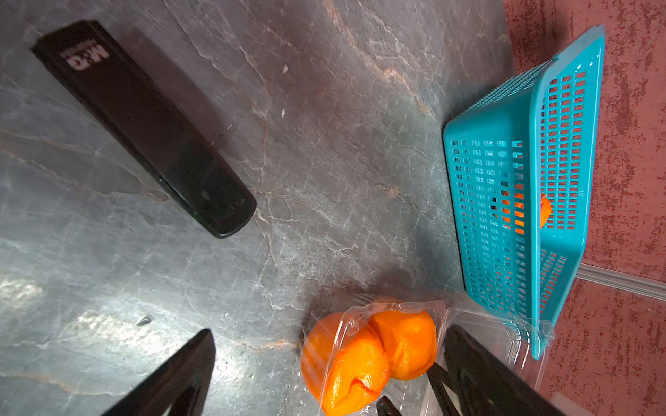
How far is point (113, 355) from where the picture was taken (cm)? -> 13 cm
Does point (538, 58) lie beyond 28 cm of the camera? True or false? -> true
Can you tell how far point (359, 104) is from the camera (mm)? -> 217 mm
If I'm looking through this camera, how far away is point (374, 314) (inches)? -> 9 in
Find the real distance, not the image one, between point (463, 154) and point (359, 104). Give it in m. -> 0.15 m
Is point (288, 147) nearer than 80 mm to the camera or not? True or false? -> false
